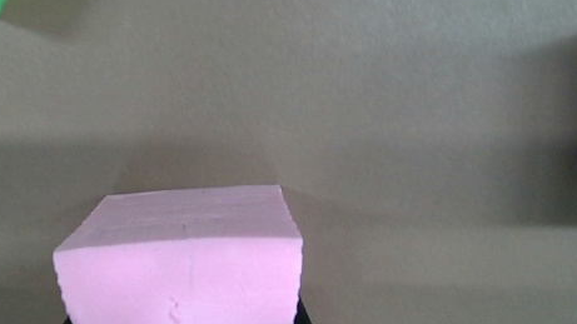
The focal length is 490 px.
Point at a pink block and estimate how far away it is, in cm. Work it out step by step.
Position in the image: (179, 290)
Endpoints: (66, 305), (296, 305)
Apparent span = 296 − 66 = 230 px
Real span ≈ 5.9 cm
Distance = focal length × real span / apparent span = 490 × 5.9 / 230 = 12.6 cm
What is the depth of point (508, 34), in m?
0.170
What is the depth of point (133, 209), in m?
0.155
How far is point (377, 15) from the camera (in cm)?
17.1
